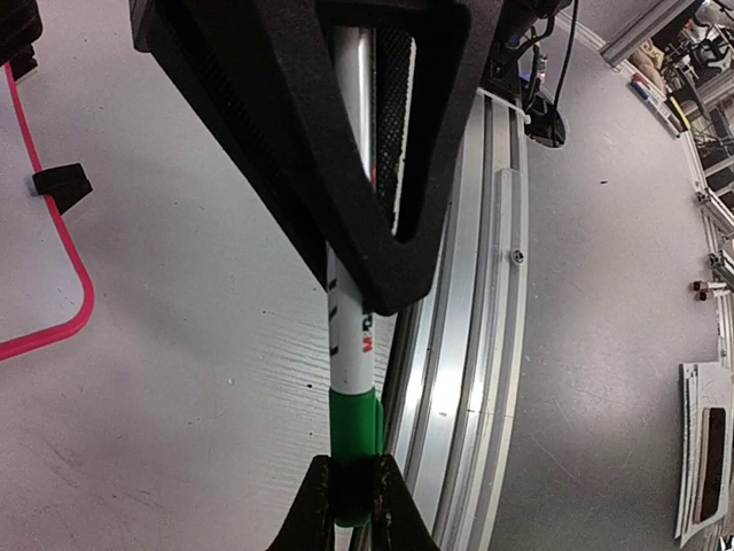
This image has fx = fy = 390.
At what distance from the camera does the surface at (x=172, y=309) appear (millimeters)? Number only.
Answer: 215
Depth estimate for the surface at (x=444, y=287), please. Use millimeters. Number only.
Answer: 266
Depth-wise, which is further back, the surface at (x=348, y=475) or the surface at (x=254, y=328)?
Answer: surface at (x=254, y=328)
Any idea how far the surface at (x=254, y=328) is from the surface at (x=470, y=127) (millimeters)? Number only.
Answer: 248
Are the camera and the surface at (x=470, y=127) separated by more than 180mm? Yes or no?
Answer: Yes
